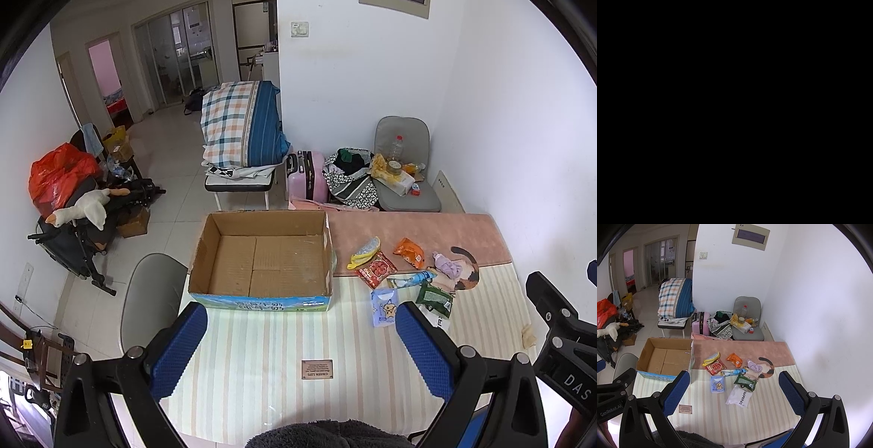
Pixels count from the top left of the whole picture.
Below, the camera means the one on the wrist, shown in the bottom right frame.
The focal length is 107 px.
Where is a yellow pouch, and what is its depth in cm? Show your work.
Position in the image: (712, 357)
Opposite edges: (701, 364), (720, 354)
Size in the image = √((720 - 701)² + (364 - 354)²) = 21 px
True size ≈ 13.0 cm
Depth = focal length × true size / size in the image = 107 × 13.0 / 21 = 66.2 cm
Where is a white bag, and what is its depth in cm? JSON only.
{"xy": [740, 397], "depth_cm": 48.6}
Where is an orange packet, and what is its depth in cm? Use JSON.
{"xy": [734, 359], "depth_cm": 66.3}
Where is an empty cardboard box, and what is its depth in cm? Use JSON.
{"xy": [666, 357], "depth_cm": 59.5}
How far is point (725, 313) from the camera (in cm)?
144.7
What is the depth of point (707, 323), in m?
1.251
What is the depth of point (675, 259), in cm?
255.0
